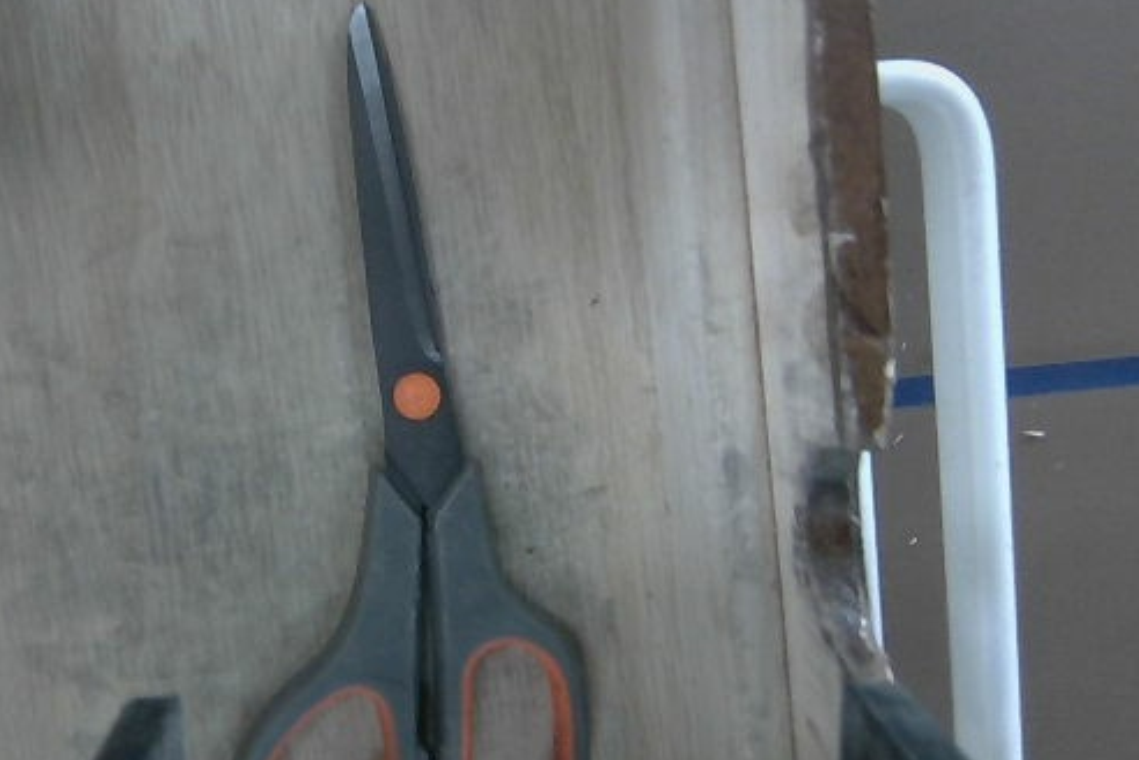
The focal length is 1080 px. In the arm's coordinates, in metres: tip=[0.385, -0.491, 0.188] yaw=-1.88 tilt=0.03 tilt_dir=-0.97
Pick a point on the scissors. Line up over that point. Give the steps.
Scissors: at (415, 536)
Where the gripper would land: (480, 573)
Error right in the picture ≈ -0.013 m
Error up in the picture ≈ 0.008 m
Picture right, in the arm's axes = (cos(yaw), sin(yaw)) = (cos(-1.88), sin(-1.88)) = (-0.304, -0.953)
Picture up, in the arm's axes = (-sin(yaw), cos(yaw)) = (0.953, -0.304)
Move = error right × picture right + error up × picture up = -0.013 × (-0.304, -0.953) + 0.008 × (0.953, -0.304) = (0.012, 0.010) m
New position = tip + move = (0.385, -0.491) + (0.012, 0.010) = (0.397, -0.481) m
Distance to move = √(0.012² + 0.010²) = 0.016 m
Already lined up (within 0.02 m)? 0.016 < 0.02, so yes
